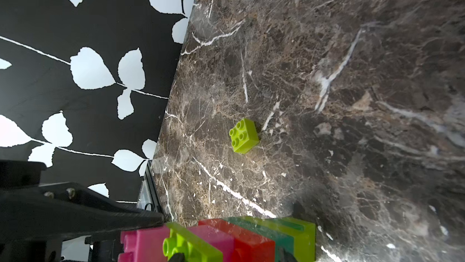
Question: If I flick the pink brick at (142, 261) sideways toward whichever left-or-right border of the image is farthest, does it go left or right?
Answer: right

Question: Would choosing the lime green brick at (242, 133) be an error if the request was for whichever of the lime green brick at (242, 133) and the pink brick at (142, 261) is further right in the image?
Answer: no

Question: Would the pink brick at (142, 261) lead if the lime green brick at (242, 133) and the pink brick at (142, 261) got reeled in toward the camera together?
Answer: yes

Question: Suppose a haze effect is added that grows stronger toward the top of the picture; which of the pink brick at (142, 261) or the lime green brick at (242, 133) looks hazier?
Answer: the lime green brick

